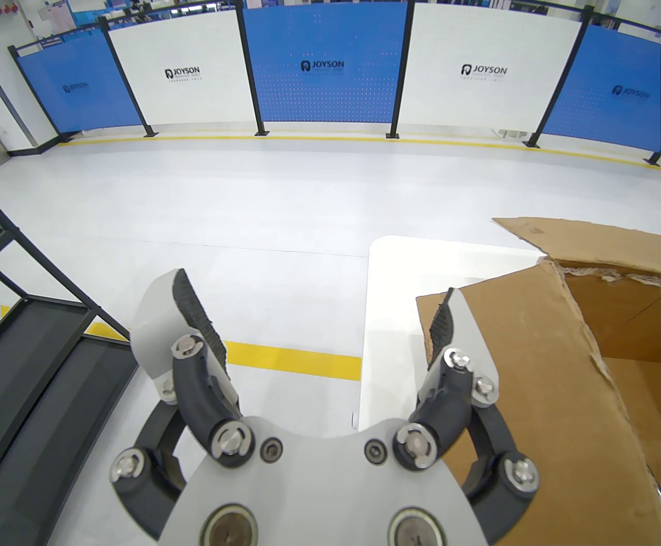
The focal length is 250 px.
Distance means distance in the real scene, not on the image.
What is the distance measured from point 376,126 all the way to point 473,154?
3.344ft

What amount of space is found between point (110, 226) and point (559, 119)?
4.166m

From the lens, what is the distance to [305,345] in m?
1.097

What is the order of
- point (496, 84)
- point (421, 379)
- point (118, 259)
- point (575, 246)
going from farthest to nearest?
1. point (496, 84)
2. point (118, 259)
3. point (421, 379)
4. point (575, 246)

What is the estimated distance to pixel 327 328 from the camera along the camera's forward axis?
115.4cm

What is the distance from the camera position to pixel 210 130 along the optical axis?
2.847 m

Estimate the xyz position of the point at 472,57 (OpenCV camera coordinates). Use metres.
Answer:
(1.356, -1.987, 2.055)

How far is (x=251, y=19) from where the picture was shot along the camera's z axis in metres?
2.069

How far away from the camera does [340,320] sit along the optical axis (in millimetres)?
1178

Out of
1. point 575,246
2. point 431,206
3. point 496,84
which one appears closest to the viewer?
point 575,246

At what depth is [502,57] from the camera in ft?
6.617

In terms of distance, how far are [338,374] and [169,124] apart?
3452 mm

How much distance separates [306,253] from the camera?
1.475 metres

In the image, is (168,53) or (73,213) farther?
(168,53)

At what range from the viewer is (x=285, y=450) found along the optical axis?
55mm

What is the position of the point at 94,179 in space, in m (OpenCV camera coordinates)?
(-2.123, -0.936, 2.186)

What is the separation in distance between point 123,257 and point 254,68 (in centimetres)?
220.8

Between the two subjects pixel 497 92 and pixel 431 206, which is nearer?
pixel 431 206

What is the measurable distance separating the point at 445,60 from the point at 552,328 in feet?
9.654

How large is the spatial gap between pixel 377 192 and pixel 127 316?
1.787 m

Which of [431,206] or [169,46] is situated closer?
[431,206]

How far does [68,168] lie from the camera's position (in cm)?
239.1

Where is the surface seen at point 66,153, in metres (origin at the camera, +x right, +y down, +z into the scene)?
(-2.996, -1.477, 2.674)
